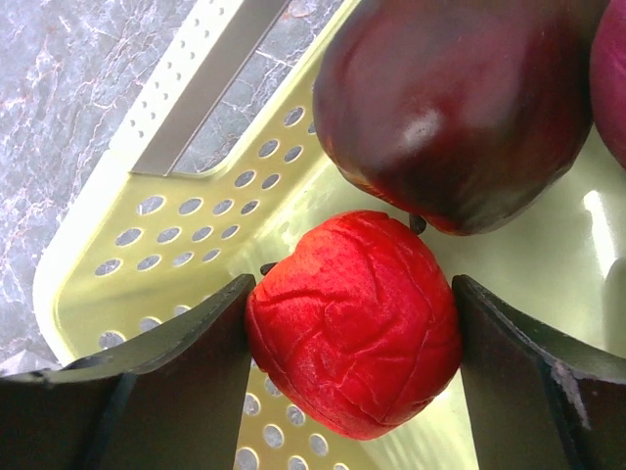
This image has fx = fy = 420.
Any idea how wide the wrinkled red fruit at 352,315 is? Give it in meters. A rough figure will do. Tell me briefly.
The real width of the wrinkled red fruit at 352,315 is roughly 0.05 m.

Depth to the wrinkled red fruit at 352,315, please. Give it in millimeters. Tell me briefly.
Measured from the camera, the wrinkled red fruit at 352,315 is 106 mm away.

